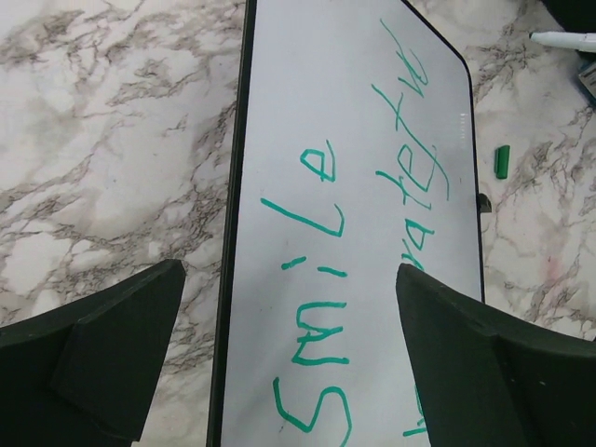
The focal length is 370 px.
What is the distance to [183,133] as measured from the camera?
35.9cm

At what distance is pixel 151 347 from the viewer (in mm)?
120

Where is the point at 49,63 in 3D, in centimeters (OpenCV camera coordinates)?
(-23.7, -15.5, 34.1)

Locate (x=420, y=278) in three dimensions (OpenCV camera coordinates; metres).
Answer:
(0.040, 0.017, 0.121)

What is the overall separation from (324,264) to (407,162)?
133 mm

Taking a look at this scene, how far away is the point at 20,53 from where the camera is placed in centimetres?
33.6

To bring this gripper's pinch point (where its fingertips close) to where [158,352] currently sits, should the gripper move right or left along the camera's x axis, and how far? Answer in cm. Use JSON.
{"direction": "left", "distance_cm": 4.3}

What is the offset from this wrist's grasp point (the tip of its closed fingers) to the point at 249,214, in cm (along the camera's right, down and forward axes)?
(-2.1, -2.6, 4.4)

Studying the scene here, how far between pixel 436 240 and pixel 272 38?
0.692 feet

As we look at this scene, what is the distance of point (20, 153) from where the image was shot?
323 mm

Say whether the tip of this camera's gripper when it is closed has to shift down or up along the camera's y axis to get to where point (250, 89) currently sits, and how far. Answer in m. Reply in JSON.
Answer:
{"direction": "up", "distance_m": 0.097}

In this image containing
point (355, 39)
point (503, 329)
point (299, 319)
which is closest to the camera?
point (503, 329)

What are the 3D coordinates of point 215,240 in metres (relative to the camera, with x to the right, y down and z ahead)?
(-0.081, 0.012, 0.350)

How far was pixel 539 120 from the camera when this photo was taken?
470 mm

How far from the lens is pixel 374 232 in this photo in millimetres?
263

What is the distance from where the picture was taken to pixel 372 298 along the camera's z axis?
25.1 centimetres

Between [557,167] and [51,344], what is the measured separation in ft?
1.82

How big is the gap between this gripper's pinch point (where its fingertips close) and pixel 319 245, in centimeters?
7.8

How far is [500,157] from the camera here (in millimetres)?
436

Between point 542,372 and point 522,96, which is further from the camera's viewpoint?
point 522,96

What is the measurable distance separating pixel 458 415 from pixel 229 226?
13.1 centimetres

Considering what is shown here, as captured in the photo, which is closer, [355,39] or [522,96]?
[355,39]

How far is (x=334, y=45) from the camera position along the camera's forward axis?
0.854 ft

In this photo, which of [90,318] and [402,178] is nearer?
[90,318]

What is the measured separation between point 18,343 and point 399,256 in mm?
247

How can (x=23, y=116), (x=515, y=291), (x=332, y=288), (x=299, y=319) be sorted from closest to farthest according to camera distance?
(x=299, y=319)
(x=332, y=288)
(x=23, y=116)
(x=515, y=291)

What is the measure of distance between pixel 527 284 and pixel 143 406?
1.455ft
